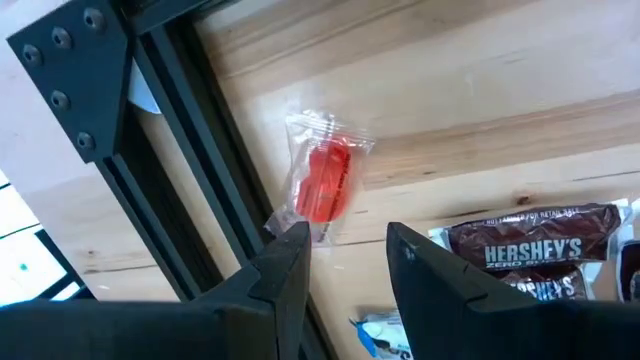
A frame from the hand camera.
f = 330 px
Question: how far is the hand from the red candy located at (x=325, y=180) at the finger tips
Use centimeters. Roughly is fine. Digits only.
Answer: 4

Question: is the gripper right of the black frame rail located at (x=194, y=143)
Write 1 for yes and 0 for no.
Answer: 1

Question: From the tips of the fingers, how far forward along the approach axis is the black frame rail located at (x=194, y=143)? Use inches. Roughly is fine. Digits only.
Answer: 2

